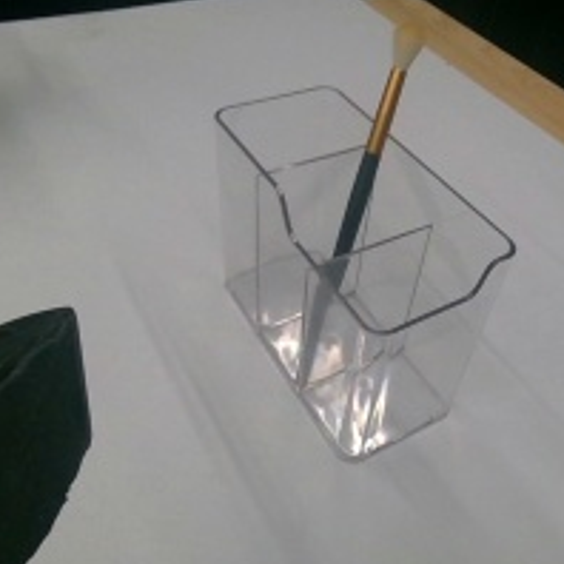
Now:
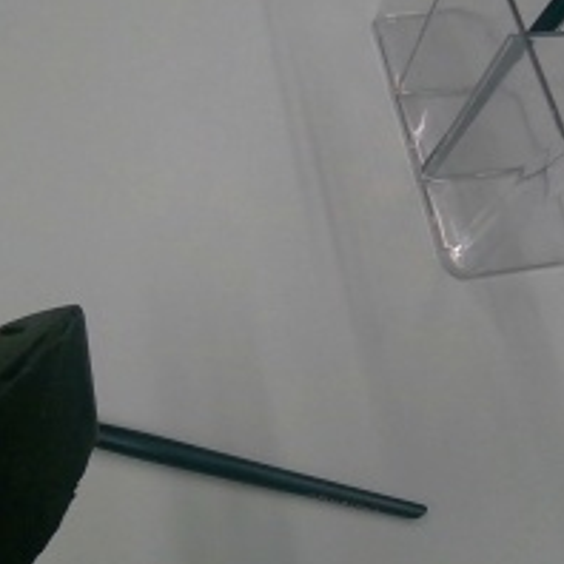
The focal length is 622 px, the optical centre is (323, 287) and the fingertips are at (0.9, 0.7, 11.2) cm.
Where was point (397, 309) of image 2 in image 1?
[311, 508]
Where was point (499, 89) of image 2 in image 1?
[332, 303]
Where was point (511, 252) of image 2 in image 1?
[392, 424]
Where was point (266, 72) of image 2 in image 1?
[146, 348]
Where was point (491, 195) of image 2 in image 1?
[359, 384]
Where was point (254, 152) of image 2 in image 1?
[151, 415]
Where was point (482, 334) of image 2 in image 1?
[393, 504]
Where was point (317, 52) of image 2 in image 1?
[186, 319]
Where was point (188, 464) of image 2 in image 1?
out of view
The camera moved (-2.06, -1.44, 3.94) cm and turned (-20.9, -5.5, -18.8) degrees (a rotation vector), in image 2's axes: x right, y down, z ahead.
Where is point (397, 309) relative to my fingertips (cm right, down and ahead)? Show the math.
Match in image 1: (311, 508)
Lens distortion: small
Corrected for the turn = (311, 508) rotated by (20.9, 5.5, 18.8) degrees = (339, 271)
Disparity in x = 339 - 397 = -58 px
Pixels from centre = 339 - 323 = 16 px
Depth = (focal length × move right - pixels from centre × move ahead) / disparity = (622 × (-2.06) - 16 × 3.94) / (-58) = (-1281.32 - 63.04) / (-58) = -1344.36 / (-58) = 23.2 cm
Right of the camera = (x - centre x) × depth / focal length = (397 - 323) × 23.2 / 622 = 2.8 cm
Down from the camera = (y - centre y) × depth / focal length = (309 - 287) × 23.2 / 622 = 0.8 cm
Offset = (right, down, depth) - fingertips = (2.8, 0.8, 23.2) - (0.9, 0.7, 11.2) = (1.9, 0.1, 12.0) cm
Is that point where the fingertips would close? no
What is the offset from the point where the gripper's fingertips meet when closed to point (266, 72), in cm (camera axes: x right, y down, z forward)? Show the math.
Match in image 1: (146, 348)
Lens distortion: small
Corrected for the turn = (146, 348) rotated by (20.9, 5.5, 18.8) degrees = (229, 69)
Disparity in x = 229 - 266 = -37 px
Pixels from centre = 229 - 323 = -94 px
Depth = (focal length × move right - pixels from centre × move ahead) / disparity = (622 × (-2.06) - (-94) × 3.94) / (-37) = (-1281.32 - (-370.36)) / (-37) = -910.96 / (-37) = 24.6 cm
Right of the camera = (x - centre x) × depth / focal length = (266 - 323) × 24.6 / 622 = -2.3 cm
Down from the camera = (y - centre y) × depth / focal length = (72 - 287) × 24.6 / 622 = -8.5 cm
Offset = (right, down, depth) - fingertips = (-2.3, -8.5, 24.6) - (0.9, 0.7, 11.2) = (-3.2, -9.2, 13.4) cm
Is that point where the fingertips would close? no
